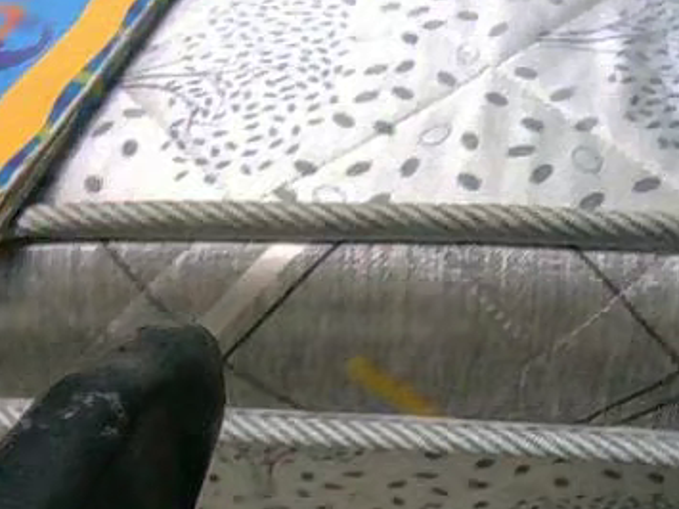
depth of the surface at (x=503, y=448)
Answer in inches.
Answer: 9.6 in
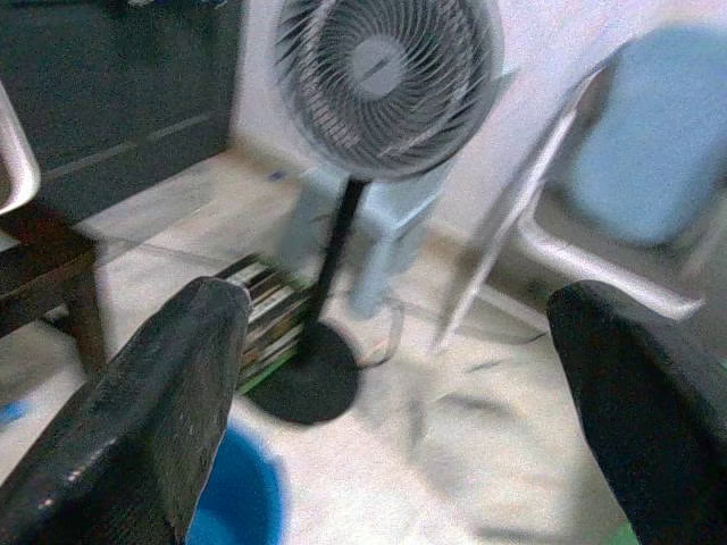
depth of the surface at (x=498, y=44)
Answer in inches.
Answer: 19.2 in
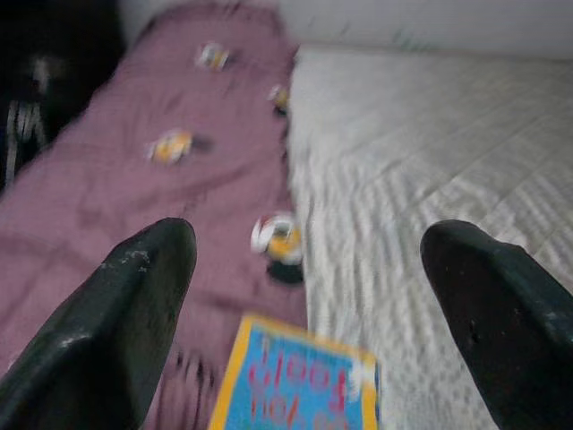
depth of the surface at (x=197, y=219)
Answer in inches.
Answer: 22.2 in
